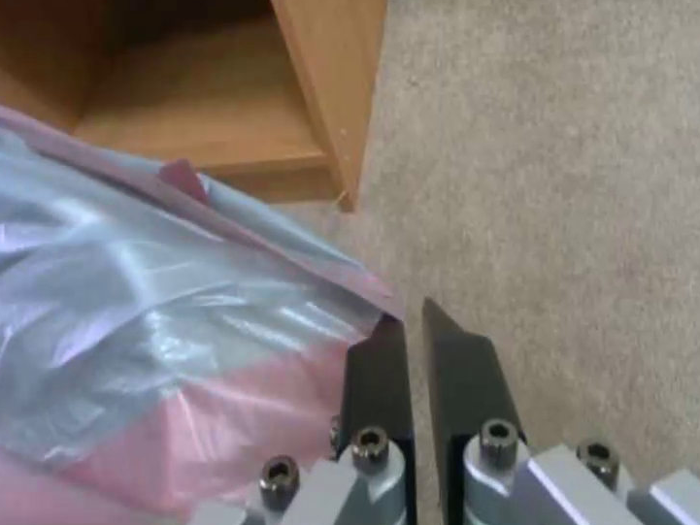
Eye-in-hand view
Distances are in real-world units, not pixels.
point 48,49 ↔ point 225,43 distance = 0.21 m
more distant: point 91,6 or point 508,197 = point 91,6
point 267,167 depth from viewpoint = 0.54 m
